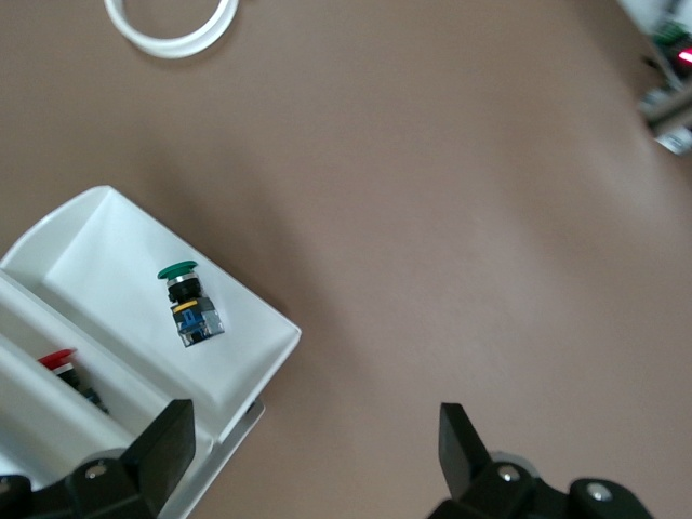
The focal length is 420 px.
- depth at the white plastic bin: 45 cm
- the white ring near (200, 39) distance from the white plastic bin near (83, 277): 32 cm
